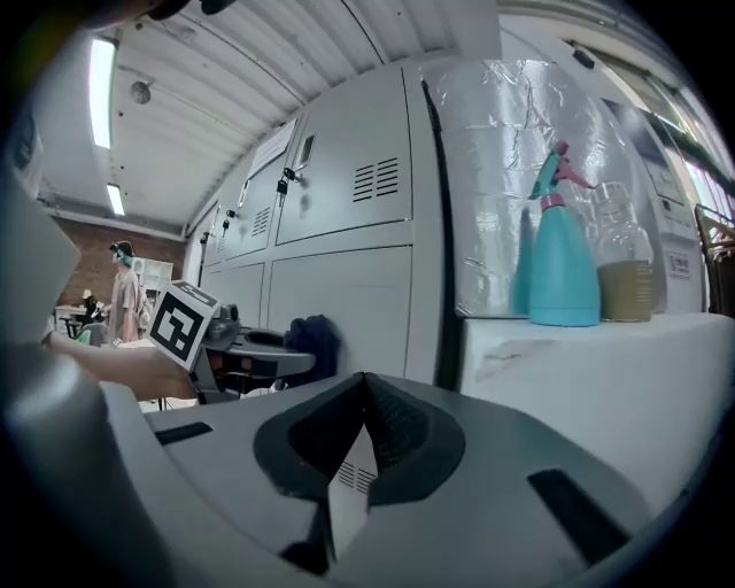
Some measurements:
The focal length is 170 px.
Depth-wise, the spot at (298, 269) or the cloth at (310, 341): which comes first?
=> cloth at (310, 341)
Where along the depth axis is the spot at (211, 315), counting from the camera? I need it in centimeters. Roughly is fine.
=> 13
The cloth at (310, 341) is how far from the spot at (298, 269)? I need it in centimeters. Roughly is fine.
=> 13
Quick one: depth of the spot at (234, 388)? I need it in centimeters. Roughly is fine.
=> 16
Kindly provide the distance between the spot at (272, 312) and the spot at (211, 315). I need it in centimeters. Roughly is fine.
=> 17
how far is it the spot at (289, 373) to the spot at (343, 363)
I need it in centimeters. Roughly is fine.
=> 7
